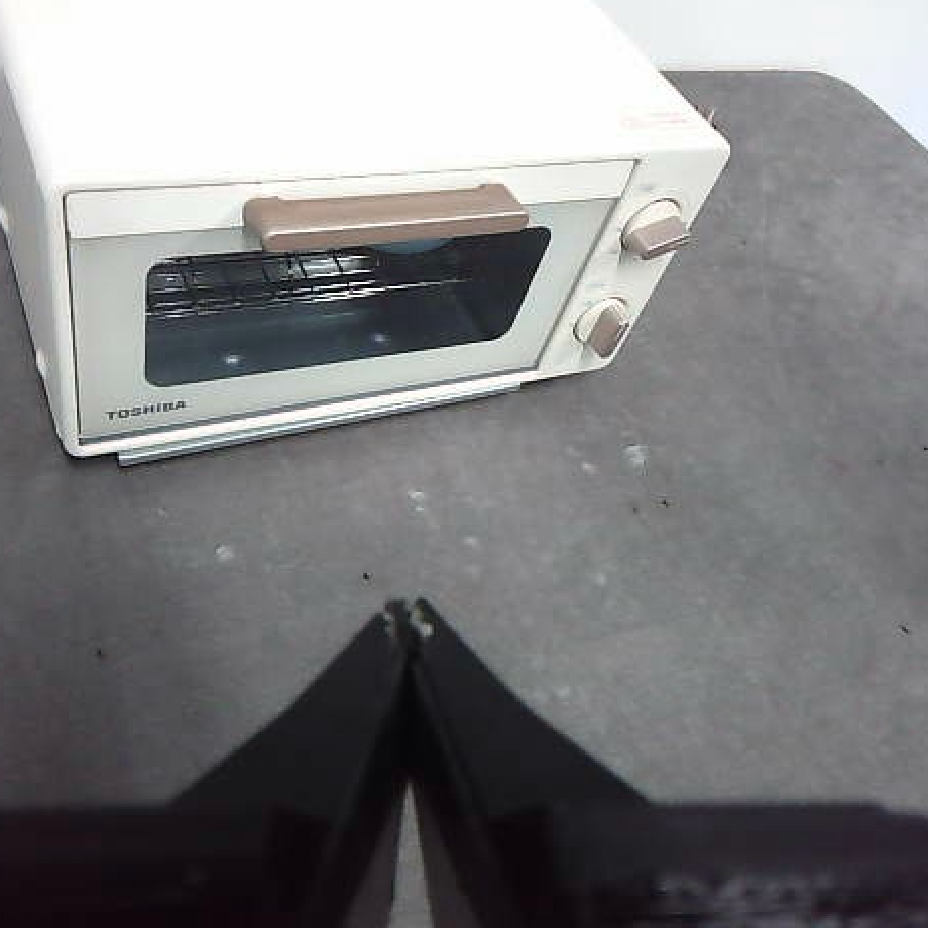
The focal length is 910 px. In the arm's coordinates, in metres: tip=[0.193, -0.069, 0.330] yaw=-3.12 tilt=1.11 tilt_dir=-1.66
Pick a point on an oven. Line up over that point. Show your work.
Oven: at (352, 204)
Where the gripper would land: below the picture
Error right in the picture: about 0.003 m
Error up in the picture: about 0.302 m
Picture right, in the arm's axes = (cos(yaw), sin(yaw)) = (cos(-3.12), sin(-3.12)) = (-1.000, -0.022)
Picture up, in the arm's axes = (-sin(yaw), cos(yaw)) = (0.022, -1.000)
Move = error right * picture right + error up * picture up = 0.003 * (-1.000, -0.022) + 0.302 * (0.022, -1.000) = (0.004, -0.302) m
Goal = tip + move = (0.193, -0.069) + (0.004, -0.302) = (0.197, -0.371) m
Length of the move = sqrt(0.004^2 + (-0.302)^2) = 0.302 m
Lined up already (within 0.02 m)? 0.302 >= 0.02, so no
